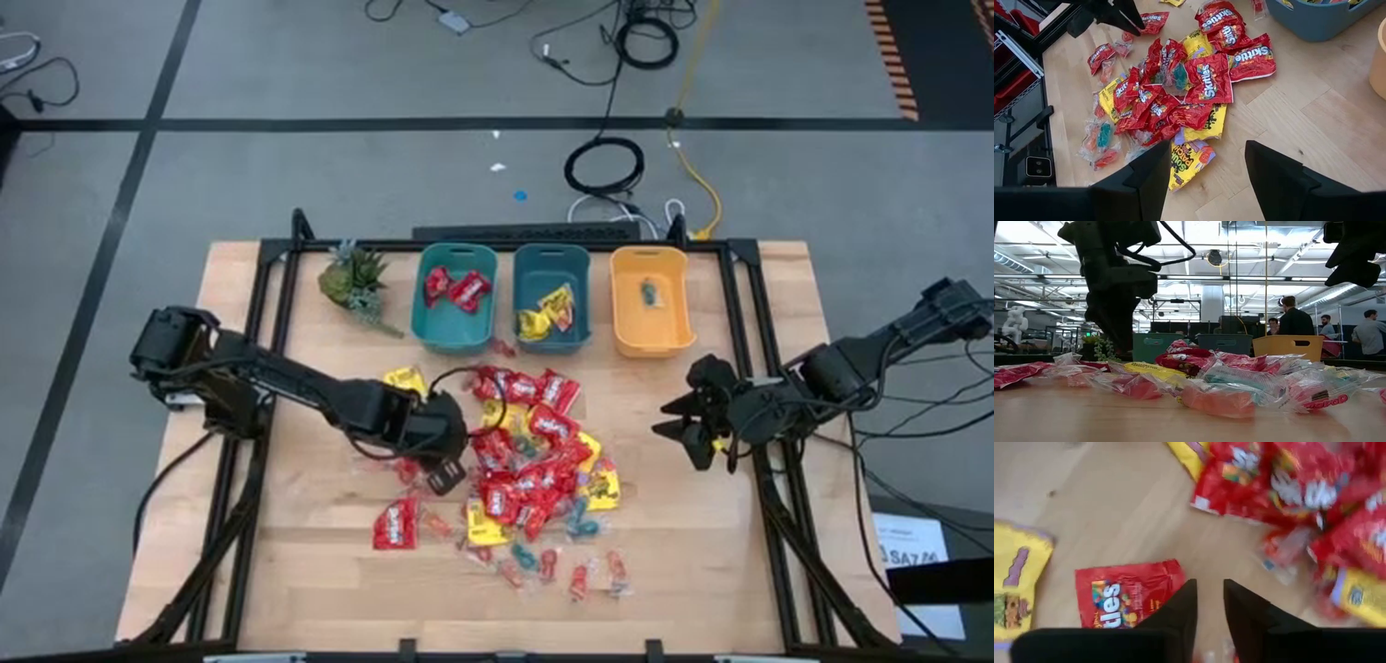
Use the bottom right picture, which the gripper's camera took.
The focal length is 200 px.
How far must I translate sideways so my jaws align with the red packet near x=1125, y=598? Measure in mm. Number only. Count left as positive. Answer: 53
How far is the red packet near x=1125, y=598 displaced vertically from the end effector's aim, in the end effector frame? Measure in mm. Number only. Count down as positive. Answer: 16
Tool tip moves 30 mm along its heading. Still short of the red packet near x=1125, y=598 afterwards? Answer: No
